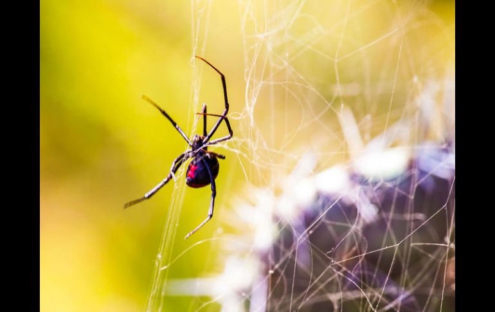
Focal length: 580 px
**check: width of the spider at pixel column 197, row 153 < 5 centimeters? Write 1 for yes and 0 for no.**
1

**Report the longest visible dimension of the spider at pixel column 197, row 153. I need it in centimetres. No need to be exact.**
About 4 centimeters.

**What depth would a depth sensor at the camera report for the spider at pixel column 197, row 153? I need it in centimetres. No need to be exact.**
About 12 centimeters.

